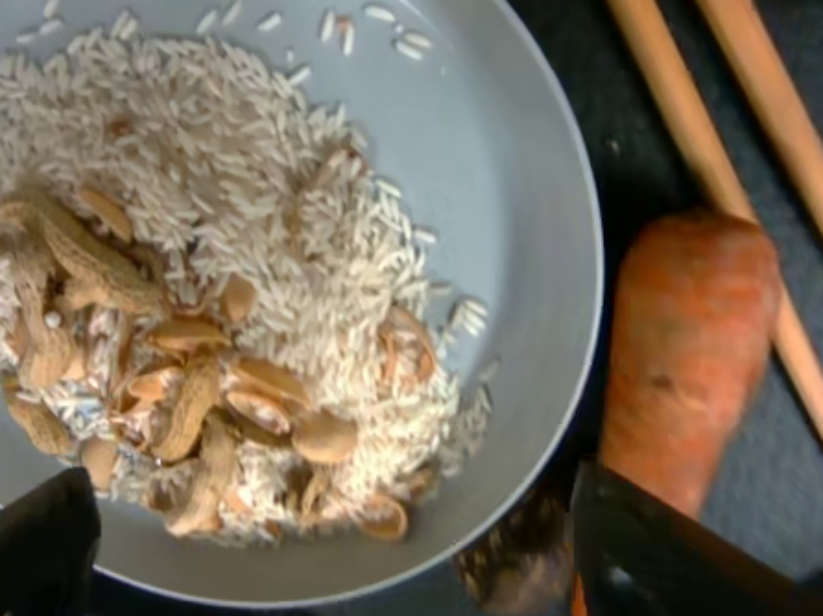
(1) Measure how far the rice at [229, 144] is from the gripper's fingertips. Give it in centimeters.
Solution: approx 8.6cm
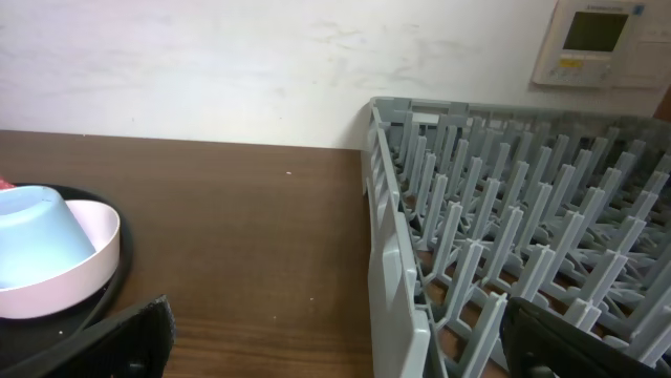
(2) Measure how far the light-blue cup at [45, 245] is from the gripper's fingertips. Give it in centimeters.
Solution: approx 28.3cm
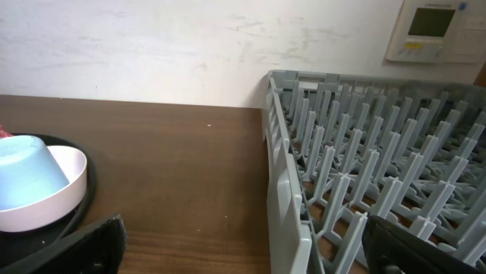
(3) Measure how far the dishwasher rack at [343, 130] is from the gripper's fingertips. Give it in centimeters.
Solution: approx 37.9cm
